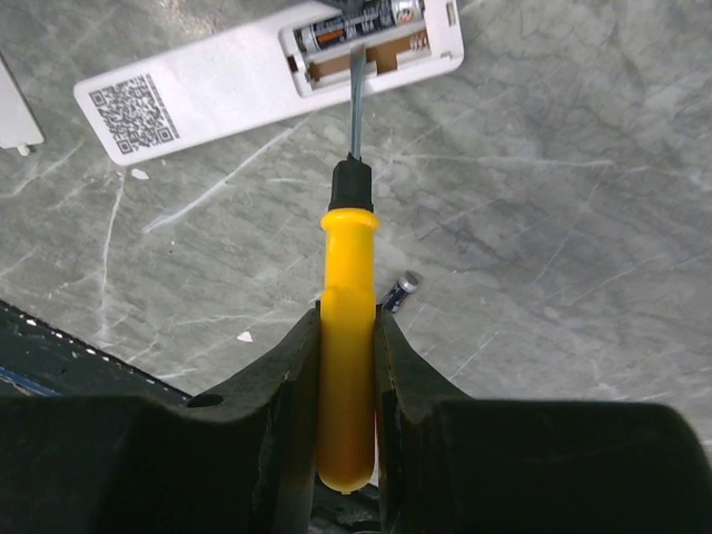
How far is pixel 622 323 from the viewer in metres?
0.227

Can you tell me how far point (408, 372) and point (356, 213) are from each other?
0.044m

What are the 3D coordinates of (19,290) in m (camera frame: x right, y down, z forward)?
(-0.206, 0.016, 0.259)

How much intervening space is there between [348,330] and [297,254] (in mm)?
115

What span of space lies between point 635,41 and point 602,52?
1.1 cm

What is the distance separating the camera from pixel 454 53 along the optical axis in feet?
0.500

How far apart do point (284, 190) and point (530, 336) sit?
15.1cm

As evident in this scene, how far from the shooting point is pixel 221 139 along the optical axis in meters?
0.196

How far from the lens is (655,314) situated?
22.2 centimetres

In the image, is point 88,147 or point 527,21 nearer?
point 527,21

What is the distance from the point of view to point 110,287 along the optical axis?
0.820ft

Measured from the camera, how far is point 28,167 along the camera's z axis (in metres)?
0.214

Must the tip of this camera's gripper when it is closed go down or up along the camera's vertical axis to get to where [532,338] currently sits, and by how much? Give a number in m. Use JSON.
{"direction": "down", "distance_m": 0.022}

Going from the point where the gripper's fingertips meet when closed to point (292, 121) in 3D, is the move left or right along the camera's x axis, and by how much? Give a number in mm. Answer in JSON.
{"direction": "left", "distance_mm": 26}

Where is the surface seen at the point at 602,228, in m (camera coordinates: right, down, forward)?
(0.110, -0.017, 0.200)

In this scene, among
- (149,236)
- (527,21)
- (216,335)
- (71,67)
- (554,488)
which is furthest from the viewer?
(216,335)

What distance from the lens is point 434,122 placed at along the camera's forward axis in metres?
0.183

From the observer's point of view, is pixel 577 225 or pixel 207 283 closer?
pixel 577 225

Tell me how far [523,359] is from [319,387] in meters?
0.194

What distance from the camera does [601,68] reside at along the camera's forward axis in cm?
16.6

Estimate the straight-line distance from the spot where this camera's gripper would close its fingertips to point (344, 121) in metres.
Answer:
0.088

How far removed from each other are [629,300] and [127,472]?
24.1 centimetres

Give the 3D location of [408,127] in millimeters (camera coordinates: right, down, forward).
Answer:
(19, -58, 185)

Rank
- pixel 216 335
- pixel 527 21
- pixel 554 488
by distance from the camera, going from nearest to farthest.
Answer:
pixel 554 488
pixel 527 21
pixel 216 335

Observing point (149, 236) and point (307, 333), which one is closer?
point (307, 333)

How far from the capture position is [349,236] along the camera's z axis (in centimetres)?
11.6

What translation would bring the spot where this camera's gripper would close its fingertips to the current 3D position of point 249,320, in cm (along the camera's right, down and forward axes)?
(-6.1, 1.4, 10.3)
